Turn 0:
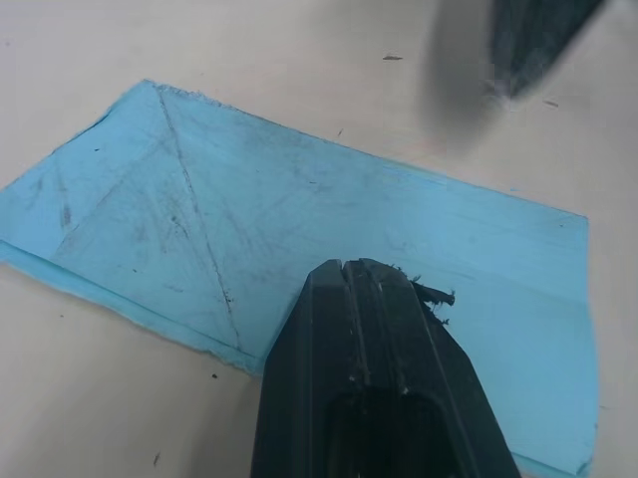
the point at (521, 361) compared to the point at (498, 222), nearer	point at (521, 361)
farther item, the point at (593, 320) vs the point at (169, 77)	point at (169, 77)
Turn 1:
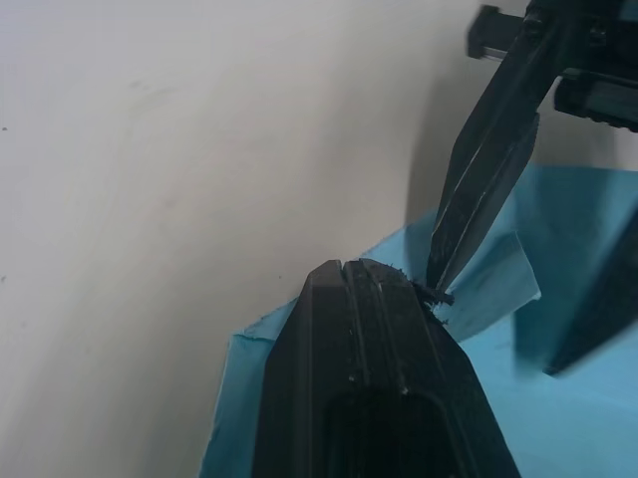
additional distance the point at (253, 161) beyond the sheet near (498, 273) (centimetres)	3.7
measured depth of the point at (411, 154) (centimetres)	13.8
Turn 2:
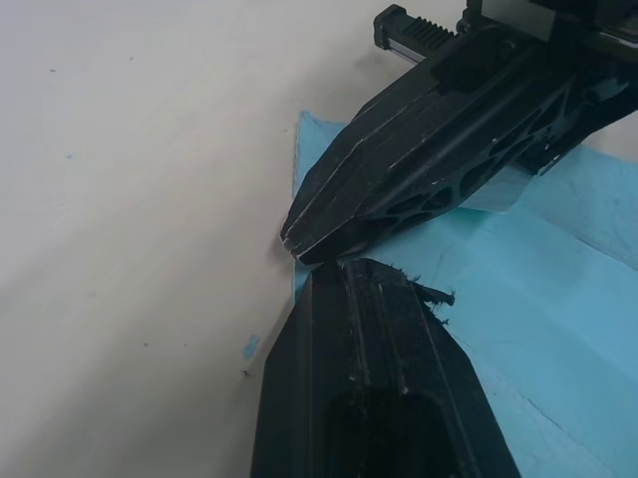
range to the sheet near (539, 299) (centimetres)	9.7
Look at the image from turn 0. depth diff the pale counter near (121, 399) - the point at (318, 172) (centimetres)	-3.1
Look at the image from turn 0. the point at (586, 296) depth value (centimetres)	9.9
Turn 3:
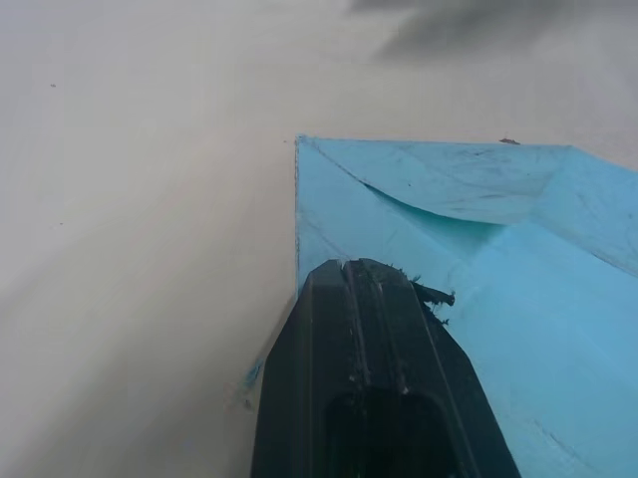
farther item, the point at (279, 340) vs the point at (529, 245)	point at (529, 245)
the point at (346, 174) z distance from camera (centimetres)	11.6
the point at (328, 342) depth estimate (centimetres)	6.1
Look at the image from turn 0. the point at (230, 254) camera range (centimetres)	10.3
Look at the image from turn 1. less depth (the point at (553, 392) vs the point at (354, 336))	point at (354, 336)
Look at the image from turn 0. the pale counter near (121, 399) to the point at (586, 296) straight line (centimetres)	11.4
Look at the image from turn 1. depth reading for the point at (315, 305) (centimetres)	6.7
